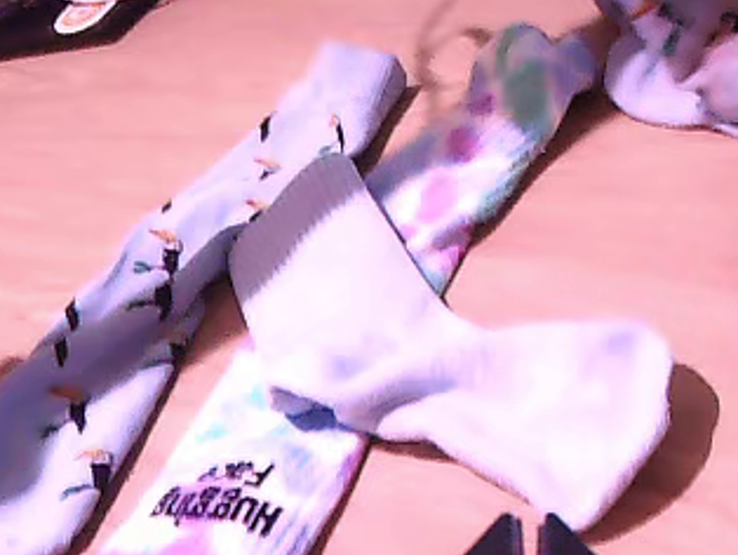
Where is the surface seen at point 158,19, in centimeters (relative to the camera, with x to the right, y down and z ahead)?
(-13.6, -16.8, 73.3)

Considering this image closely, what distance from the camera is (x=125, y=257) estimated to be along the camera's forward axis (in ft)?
1.58

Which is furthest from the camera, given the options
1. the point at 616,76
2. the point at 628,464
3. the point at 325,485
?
the point at 616,76

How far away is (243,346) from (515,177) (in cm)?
12.8

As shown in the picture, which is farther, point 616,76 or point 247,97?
point 247,97

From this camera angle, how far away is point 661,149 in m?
0.41

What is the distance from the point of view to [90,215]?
1.859 feet

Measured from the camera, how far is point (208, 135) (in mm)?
582

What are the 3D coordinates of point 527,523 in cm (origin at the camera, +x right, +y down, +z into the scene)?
(4.6, 7.2, 30.6)

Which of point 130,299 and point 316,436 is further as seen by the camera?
point 130,299

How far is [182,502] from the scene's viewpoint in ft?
1.17

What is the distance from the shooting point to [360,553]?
0.33 m

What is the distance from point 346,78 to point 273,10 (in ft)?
0.57

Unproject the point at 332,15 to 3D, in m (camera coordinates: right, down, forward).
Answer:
(-0.020, -0.151, 0.632)

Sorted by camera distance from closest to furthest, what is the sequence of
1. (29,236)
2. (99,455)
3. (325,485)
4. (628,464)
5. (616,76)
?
(628,464), (325,485), (99,455), (616,76), (29,236)

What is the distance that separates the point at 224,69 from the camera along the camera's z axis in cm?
63.6

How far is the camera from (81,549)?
0.39 m

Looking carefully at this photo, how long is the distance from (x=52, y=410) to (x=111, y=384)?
2.3 centimetres

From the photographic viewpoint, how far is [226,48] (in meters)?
0.66

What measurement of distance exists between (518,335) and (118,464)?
0.17 metres

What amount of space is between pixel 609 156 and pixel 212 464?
19.6 cm

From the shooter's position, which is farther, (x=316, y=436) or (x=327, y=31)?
(x=327, y=31)

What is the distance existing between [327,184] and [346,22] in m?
0.21
